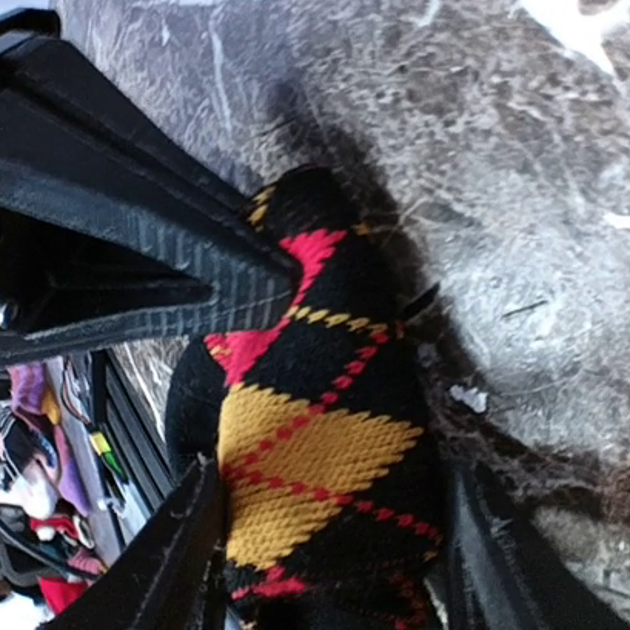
Taken left-right from the claw, the marble at x=570, y=94 is located 3.4 cm right.
To bring the jaws onto the marble at x=570, y=94 vertically in the wrist view, the gripper should travel 7.9 cm up.
Ignoring sideways offset, the marble at x=570, y=94 is ahead of the fingertips along the gripper's axis by 1.1 cm.
